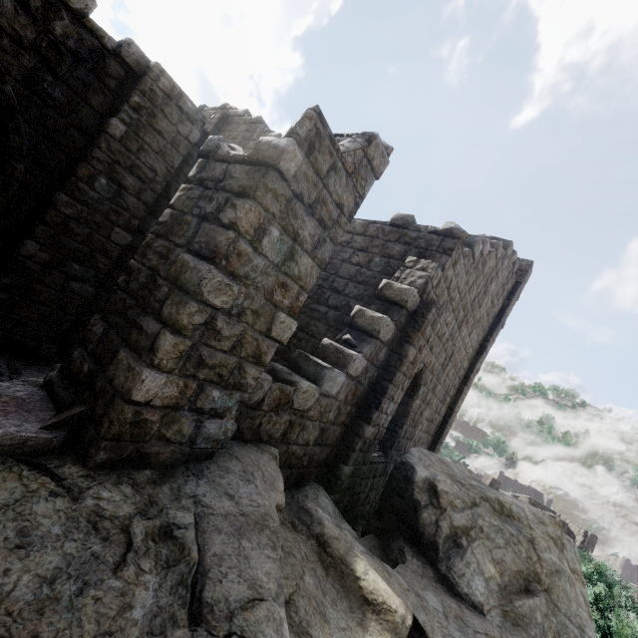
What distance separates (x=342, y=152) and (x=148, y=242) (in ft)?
7.40

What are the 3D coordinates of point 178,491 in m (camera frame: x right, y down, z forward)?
(-1.23, 1.52, 2.81)

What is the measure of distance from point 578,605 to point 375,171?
10877mm

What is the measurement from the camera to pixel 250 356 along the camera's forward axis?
11.1ft

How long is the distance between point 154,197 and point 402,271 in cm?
571

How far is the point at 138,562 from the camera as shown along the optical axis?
2.03 m

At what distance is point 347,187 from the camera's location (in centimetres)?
360

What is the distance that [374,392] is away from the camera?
7102 mm

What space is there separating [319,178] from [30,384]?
373cm

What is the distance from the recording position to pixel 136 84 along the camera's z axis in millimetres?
6012

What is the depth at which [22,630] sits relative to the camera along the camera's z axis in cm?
146

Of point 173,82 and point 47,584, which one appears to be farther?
point 173,82

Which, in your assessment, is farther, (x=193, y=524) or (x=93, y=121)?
(x=93, y=121)

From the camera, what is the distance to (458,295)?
31.7 ft

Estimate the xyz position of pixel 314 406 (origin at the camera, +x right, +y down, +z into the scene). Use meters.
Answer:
(-0.08, 1.49, 5.46)

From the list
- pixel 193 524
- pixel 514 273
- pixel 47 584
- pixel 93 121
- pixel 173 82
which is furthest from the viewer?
pixel 514 273

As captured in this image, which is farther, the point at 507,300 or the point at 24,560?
the point at 507,300

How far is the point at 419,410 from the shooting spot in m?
11.3

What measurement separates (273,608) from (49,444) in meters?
2.08

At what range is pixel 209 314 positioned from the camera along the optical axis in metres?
2.84

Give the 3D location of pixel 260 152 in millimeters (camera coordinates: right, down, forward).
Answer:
(-536, -1536, 2934)

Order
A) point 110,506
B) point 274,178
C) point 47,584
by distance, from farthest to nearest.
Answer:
point 274,178 > point 110,506 > point 47,584

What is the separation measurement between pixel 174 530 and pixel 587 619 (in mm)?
10759
